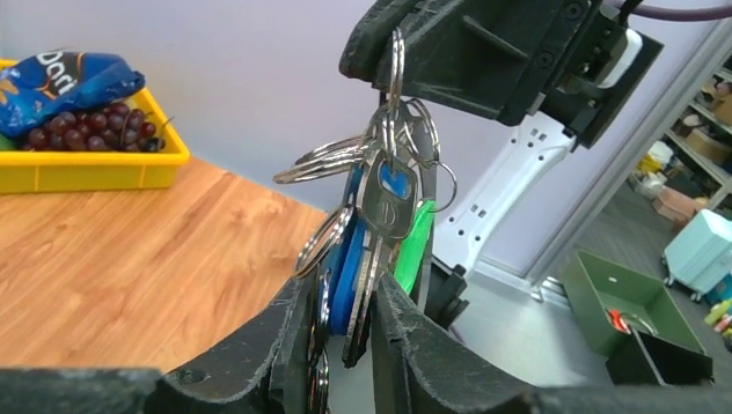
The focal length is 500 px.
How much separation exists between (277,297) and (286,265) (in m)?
0.569

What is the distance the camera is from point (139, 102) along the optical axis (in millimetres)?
767

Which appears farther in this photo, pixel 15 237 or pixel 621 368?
pixel 621 368

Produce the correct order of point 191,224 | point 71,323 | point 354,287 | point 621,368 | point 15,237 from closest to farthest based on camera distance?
point 354,287
point 71,323
point 15,237
point 191,224
point 621,368

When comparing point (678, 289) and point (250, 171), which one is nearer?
point (250, 171)

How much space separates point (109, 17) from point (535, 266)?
82.0cm

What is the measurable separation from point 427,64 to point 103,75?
2.006 feet

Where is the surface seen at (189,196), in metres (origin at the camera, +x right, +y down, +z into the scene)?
(-0.254, -0.016, 0.710)

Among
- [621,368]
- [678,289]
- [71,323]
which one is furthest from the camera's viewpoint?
[678,289]

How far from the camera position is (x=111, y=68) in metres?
0.645

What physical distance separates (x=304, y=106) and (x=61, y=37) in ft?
1.364

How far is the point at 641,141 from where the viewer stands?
2.489 ft

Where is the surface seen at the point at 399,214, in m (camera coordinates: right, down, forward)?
(0.009, 0.002, 0.146)

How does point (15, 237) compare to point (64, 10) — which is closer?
point (15, 237)

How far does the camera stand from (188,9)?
2.498 ft

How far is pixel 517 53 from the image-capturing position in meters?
0.176

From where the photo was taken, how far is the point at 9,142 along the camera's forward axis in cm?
57.2

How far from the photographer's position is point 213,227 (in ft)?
2.219

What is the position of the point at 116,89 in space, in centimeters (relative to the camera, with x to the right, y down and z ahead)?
(-31.9, -15.0, 62.8)

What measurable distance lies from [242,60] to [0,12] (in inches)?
16.21

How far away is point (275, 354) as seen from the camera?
0.084 meters

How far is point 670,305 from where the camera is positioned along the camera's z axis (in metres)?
0.920

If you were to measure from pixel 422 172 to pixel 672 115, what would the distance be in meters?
0.721
